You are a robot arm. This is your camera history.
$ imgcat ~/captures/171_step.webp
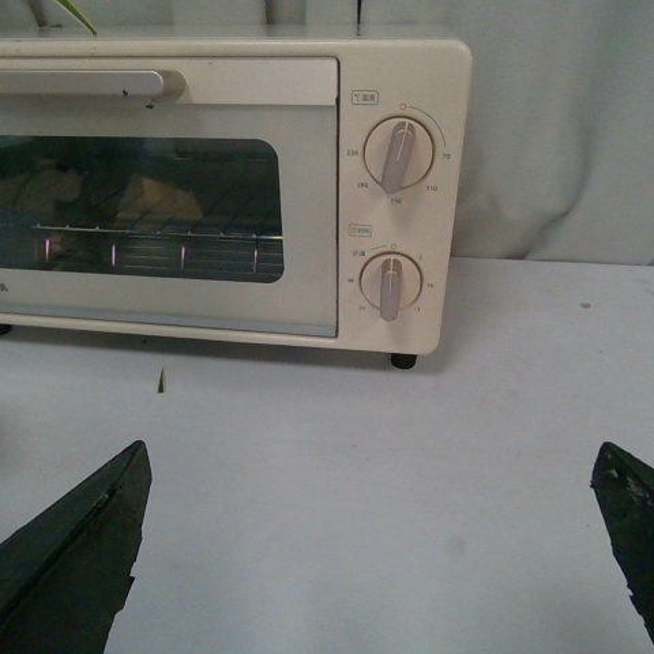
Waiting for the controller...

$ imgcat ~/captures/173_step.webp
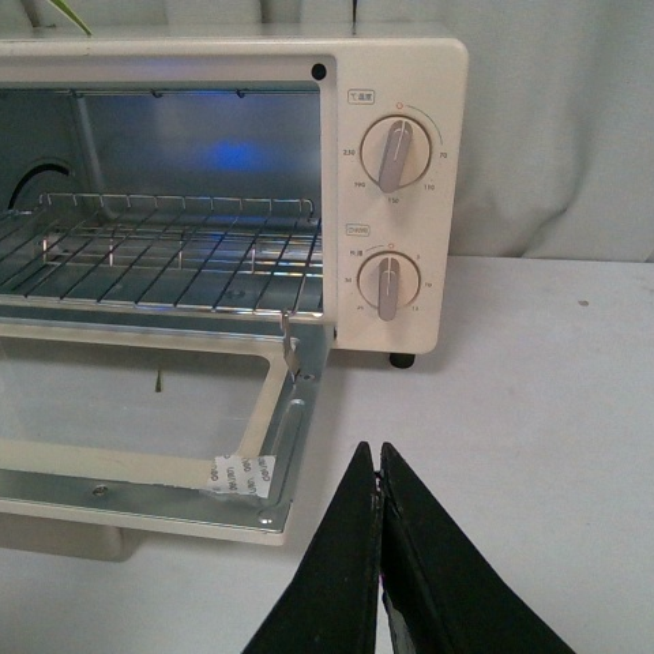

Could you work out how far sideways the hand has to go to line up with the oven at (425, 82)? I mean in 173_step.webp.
Right by 1.7 in
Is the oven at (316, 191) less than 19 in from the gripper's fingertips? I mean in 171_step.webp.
Yes
